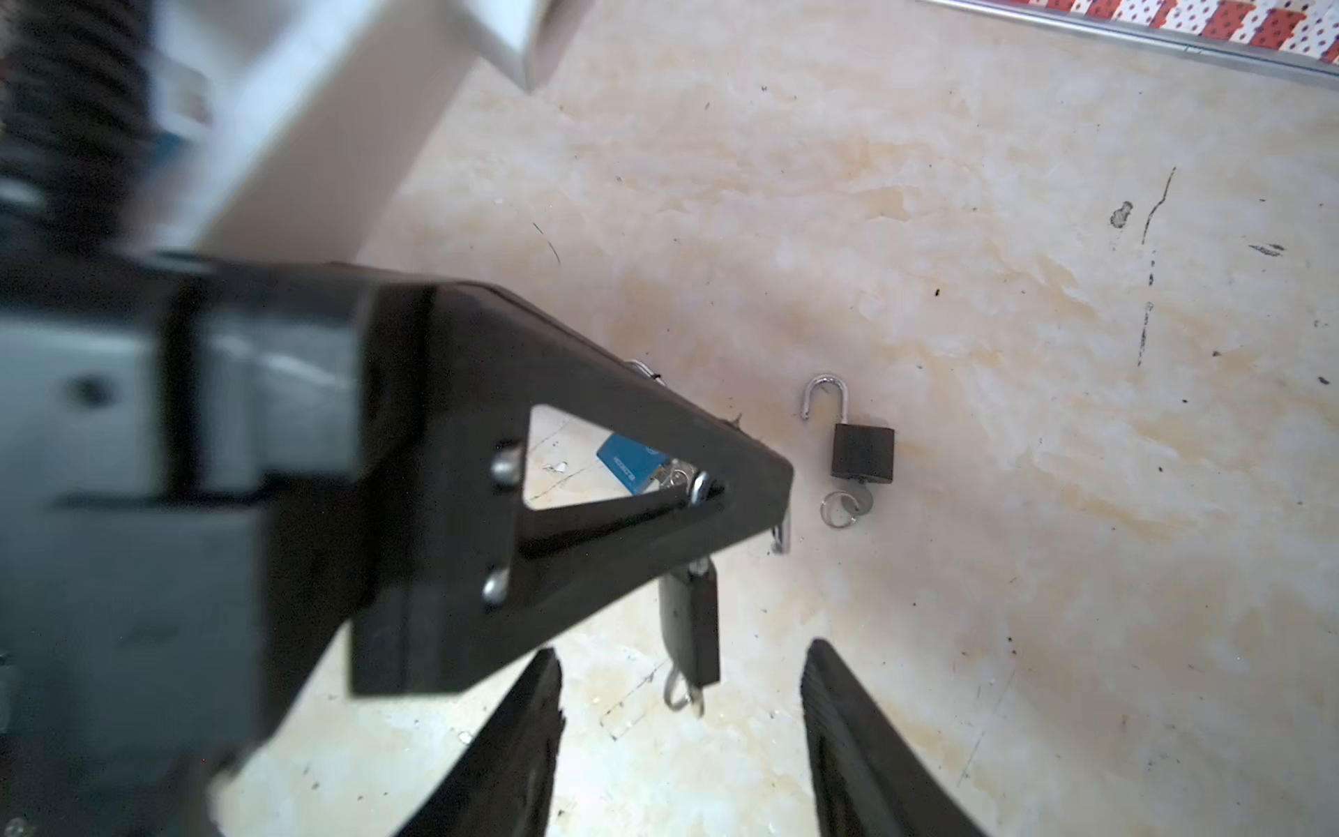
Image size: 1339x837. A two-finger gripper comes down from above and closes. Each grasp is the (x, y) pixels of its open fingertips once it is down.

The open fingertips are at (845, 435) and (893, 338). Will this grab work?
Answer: No

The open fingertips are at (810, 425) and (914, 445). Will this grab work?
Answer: Yes

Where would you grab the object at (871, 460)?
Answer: [[810, 448], [909, 463]]

